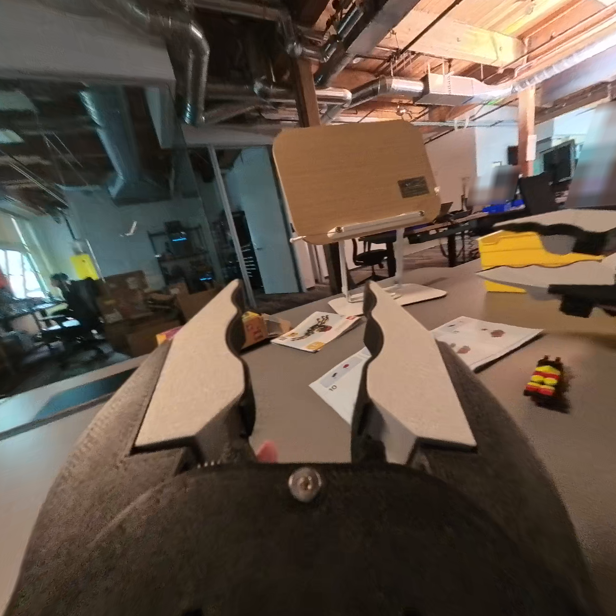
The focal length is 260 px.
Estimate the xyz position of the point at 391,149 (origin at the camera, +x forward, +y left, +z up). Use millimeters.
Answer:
(558, -181, 343)

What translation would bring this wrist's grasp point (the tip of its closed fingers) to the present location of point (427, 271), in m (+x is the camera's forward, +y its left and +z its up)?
(0.636, -0.365, 0.097)

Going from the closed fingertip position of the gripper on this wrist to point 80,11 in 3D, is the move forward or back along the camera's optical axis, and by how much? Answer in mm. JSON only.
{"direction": "forward", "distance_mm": 1745}

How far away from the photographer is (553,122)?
4887 mm

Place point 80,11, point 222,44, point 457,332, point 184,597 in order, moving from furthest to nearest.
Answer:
point 222,44 → point 80,11 → point 457,332 → point 184,597

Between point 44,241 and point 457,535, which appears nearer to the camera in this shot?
point 457,535

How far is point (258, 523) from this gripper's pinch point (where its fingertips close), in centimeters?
12.0

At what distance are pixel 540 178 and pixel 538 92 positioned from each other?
475.0 centimetres

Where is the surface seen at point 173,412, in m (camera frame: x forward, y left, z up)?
(0.067, 0.035, -0.027)

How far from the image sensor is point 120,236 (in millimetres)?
4586

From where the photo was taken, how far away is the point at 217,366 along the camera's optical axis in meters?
0.08

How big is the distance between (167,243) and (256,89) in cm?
299.8

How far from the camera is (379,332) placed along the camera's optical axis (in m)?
0.10

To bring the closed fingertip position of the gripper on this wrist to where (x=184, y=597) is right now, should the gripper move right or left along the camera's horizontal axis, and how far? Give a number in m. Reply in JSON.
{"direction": "left", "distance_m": 0.018}

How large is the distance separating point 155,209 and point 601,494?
5.77m

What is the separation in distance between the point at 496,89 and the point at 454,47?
57.85 inches

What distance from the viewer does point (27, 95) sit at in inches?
95.44

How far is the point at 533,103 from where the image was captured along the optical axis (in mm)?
4684

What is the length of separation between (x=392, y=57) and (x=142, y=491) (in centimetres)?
506.4

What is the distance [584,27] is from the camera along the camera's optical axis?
3861 mm

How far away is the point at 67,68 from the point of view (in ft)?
6.34

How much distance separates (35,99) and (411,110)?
553.4 centimetres

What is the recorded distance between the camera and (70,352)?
3520 millimetres

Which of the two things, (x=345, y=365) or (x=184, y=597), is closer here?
(x=184, y=597)

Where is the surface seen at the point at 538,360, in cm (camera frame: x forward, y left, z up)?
(26.1, -23.3, -5.3)

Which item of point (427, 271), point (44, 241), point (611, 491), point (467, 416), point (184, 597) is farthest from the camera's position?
point (44, 241)
